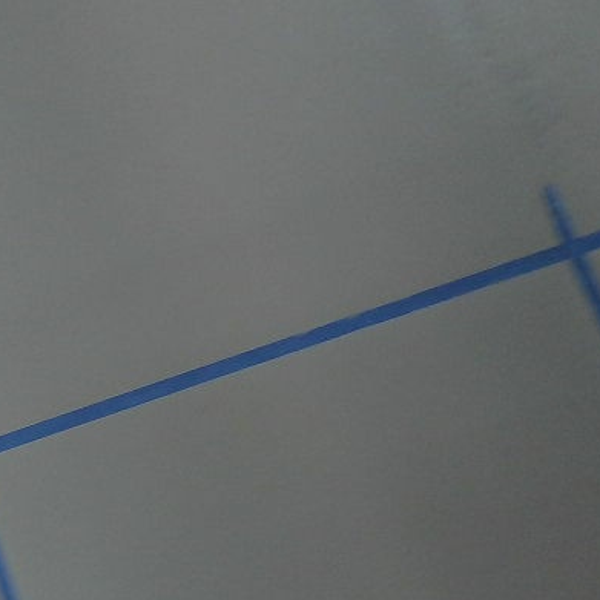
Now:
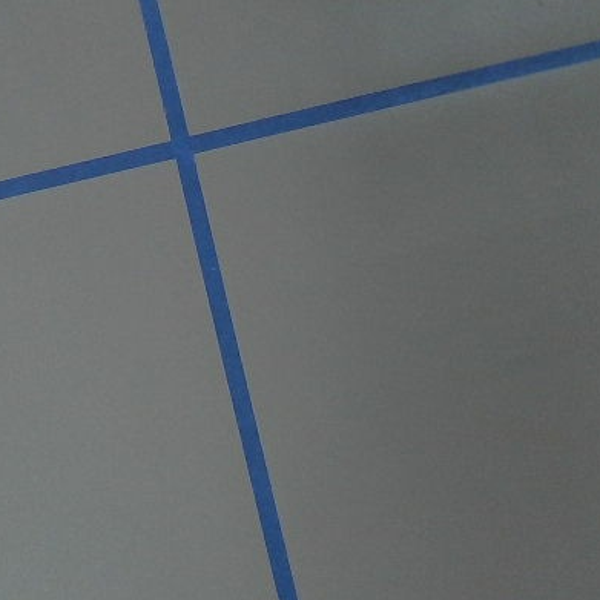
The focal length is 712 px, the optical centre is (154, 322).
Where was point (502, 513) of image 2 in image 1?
out of view
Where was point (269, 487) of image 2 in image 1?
out of view
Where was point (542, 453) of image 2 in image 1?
out of view
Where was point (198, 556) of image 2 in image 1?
out of view
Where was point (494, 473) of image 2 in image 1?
out of view
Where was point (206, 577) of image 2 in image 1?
out of view
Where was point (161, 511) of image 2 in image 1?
out of view
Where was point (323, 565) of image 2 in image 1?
out of view
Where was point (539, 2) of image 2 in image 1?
[270, 290]
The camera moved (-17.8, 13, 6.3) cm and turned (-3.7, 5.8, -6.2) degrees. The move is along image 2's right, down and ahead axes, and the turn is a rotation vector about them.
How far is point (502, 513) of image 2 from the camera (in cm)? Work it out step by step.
Match in image 1: out of view, so can't triangulate
Estimated depth ≈ 37.7 cm
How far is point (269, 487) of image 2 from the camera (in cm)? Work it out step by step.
Match in image 1: out of view, so can't triangulate
Estimated depth ≈ 38.3 cm
